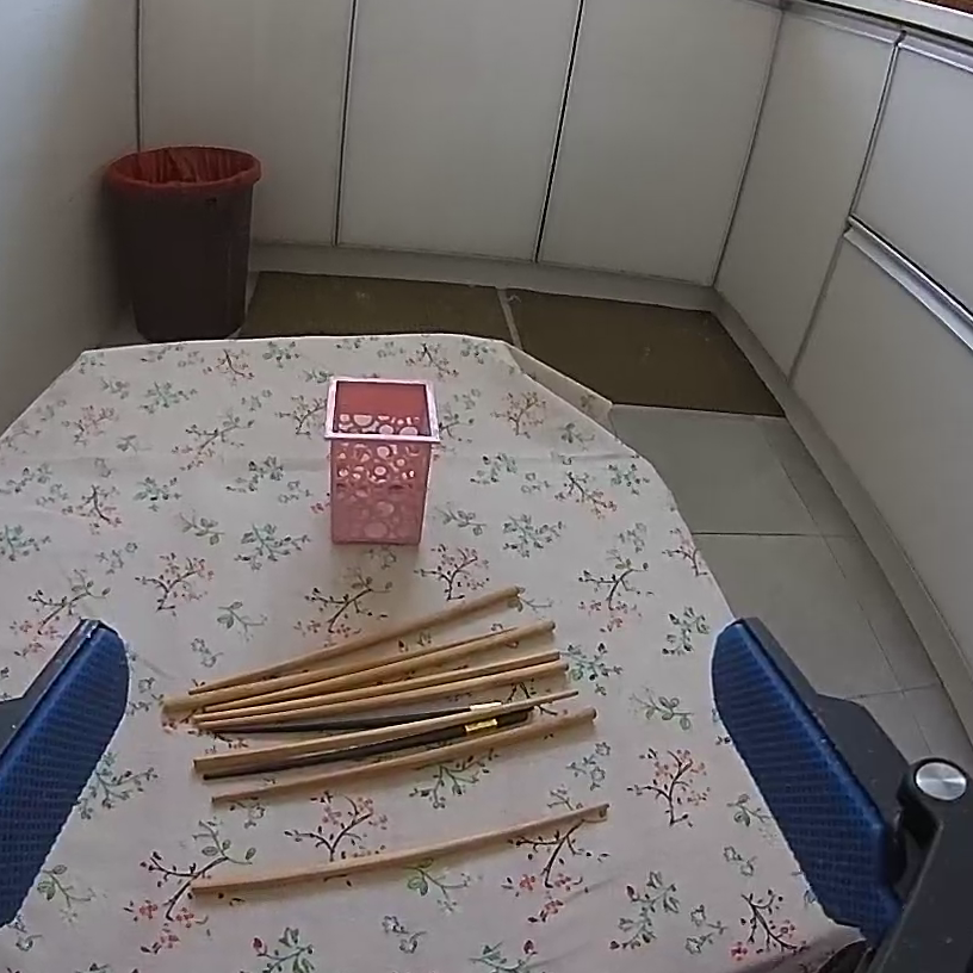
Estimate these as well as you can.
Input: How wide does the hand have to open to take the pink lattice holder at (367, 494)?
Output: 6.9 cm
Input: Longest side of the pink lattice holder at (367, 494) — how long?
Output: 12.1 cm
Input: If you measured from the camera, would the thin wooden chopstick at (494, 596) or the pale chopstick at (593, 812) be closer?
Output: the pale chopstick
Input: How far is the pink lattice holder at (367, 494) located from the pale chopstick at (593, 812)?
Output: 26.5 cm
